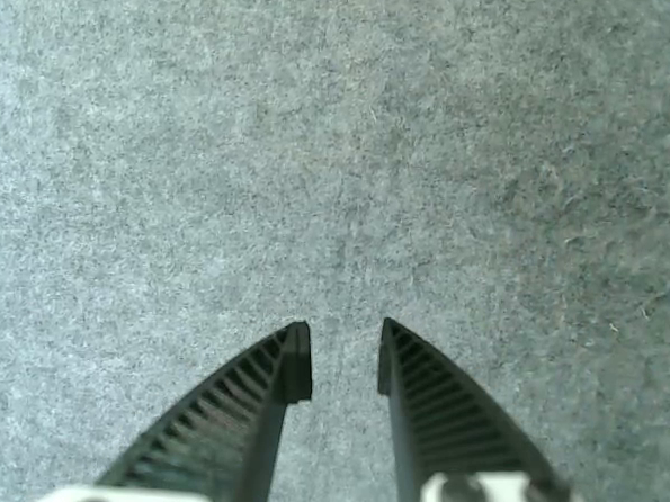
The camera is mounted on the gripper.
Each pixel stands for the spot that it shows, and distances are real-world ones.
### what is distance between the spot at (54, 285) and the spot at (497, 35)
10.7 in

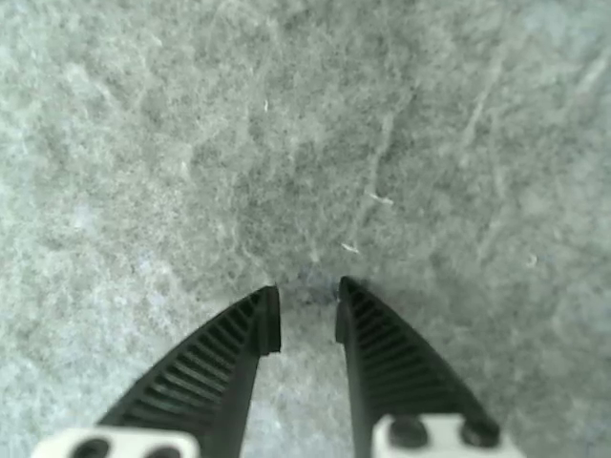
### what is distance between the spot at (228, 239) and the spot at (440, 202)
2.3 in

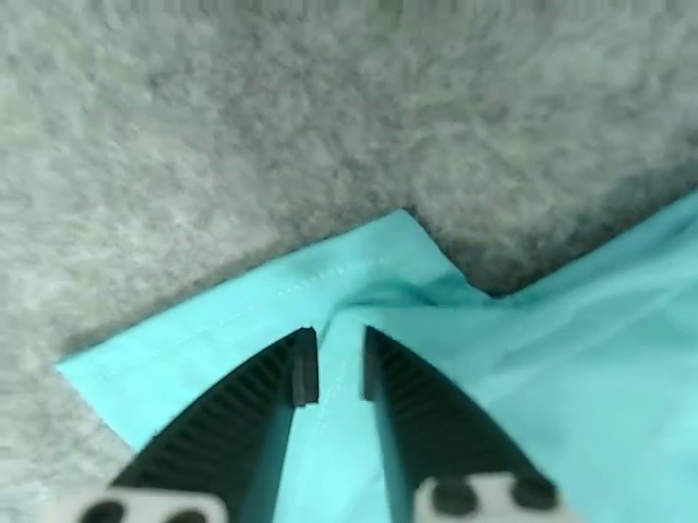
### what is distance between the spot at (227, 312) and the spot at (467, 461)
3.4 in

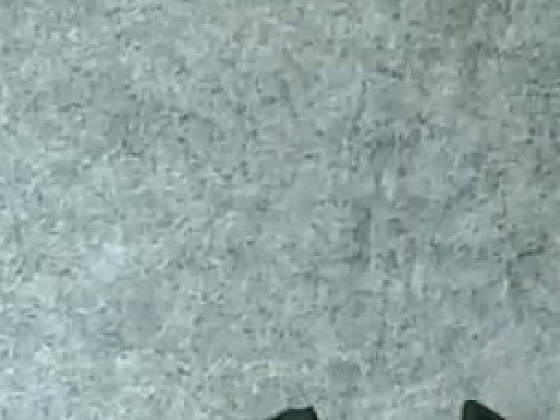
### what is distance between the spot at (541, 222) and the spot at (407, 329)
1.7 in

